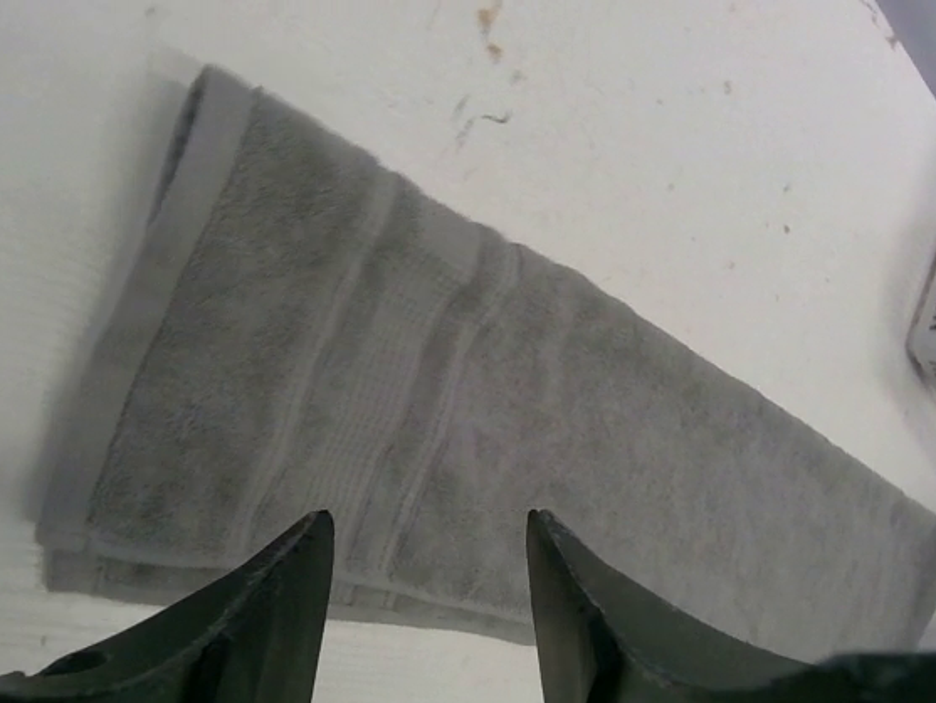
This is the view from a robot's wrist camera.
The forward offset of the grey towel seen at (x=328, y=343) from the gripper's fingertips along the tool axis is 102 mm.
Measured against the claw, the grey towel lies left.
